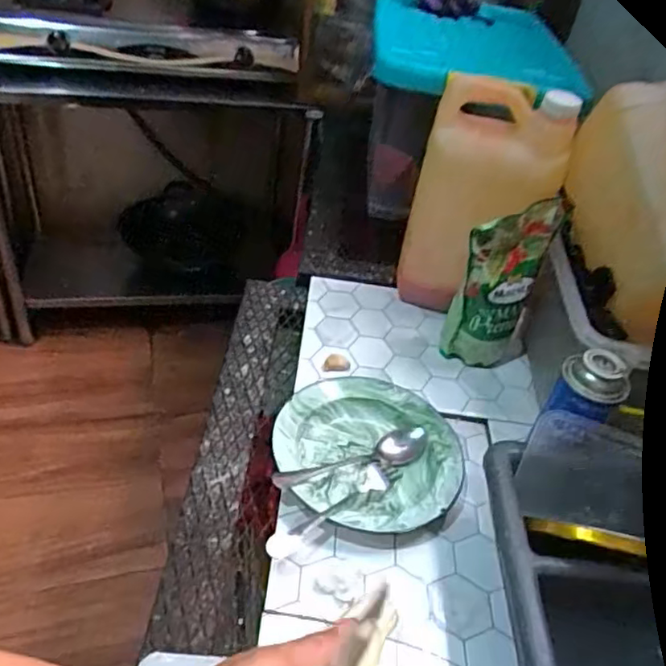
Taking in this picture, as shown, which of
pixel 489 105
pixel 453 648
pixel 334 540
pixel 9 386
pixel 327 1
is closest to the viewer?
pixel 453 648

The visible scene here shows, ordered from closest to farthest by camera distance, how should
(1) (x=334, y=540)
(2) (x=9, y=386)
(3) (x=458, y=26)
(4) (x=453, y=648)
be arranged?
(4) (x=453, y=648)
(1) (x=334, y=540)
(3) (x=458, y=26)
(2) (x=9, y=386)

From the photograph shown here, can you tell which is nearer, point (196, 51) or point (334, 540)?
point (334, 540)

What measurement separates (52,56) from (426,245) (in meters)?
0.999

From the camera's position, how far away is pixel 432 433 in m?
0.716

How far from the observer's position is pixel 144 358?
180.5 cm

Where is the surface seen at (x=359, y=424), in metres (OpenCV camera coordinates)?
(0.032, 0.112, 0.732)

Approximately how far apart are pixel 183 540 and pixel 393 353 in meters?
0.379

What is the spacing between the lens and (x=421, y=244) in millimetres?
882

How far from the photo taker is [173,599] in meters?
0.557

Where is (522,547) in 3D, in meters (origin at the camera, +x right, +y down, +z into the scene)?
(0.161, 0.183, 0.509)

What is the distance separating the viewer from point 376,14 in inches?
52.35

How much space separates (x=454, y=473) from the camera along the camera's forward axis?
26.41 inches

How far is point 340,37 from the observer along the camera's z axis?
153.4 centimetres

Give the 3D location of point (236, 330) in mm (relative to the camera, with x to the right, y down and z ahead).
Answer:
(-134, -3, 832)

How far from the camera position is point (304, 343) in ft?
2.746

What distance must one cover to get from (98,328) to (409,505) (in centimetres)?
145.0

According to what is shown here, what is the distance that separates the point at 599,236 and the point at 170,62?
119.6 centimetres

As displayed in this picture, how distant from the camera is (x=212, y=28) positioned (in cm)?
155.1

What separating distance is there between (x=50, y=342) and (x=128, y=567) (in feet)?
2.603

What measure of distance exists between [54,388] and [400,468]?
1.330m

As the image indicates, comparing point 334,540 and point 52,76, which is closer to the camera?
point 334,540

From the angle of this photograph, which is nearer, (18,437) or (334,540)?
(334,540)
